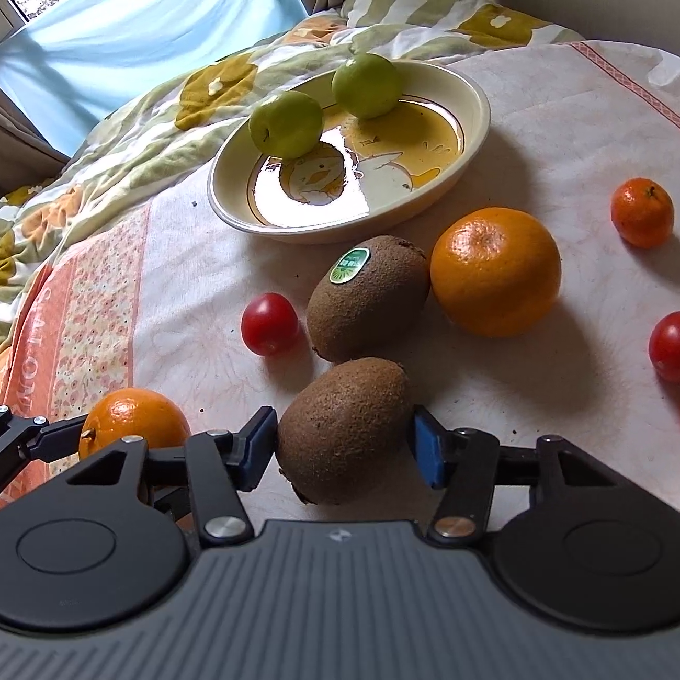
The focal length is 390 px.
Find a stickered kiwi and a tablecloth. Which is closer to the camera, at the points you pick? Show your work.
Stickered kiwi: pixel (367, 298), depth ≈ 16.3 cm
Tablecloth: pixel (569, 131), depth ≈ 21.6 cm
Comparison: 16.3 < 21.6
Answer: stickered kiwi
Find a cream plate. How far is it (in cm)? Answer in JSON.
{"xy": [483, 113], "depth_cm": 19.9}
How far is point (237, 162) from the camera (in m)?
0.281
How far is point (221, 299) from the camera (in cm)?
24.1
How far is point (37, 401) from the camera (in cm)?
26.9
